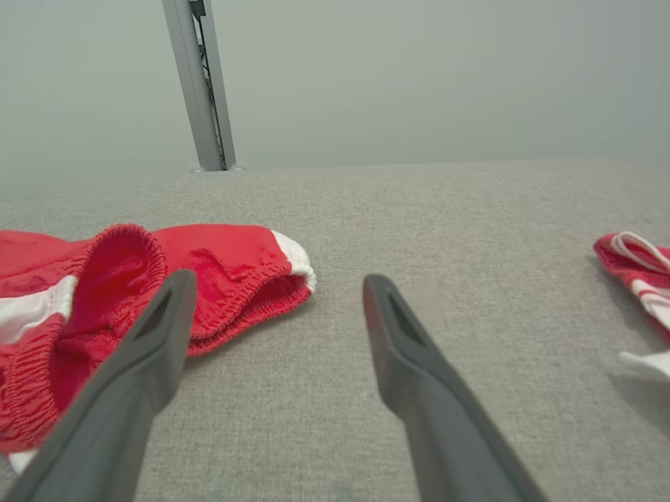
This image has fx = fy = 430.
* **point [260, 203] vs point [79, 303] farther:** point [260, 203]
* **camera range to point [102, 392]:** 6.6 centimetres
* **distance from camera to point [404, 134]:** 66.3 centimetres
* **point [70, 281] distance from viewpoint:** 17.7 centimetres
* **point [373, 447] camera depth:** 16.8 centimetres
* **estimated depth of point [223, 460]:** 16.2 centimetres
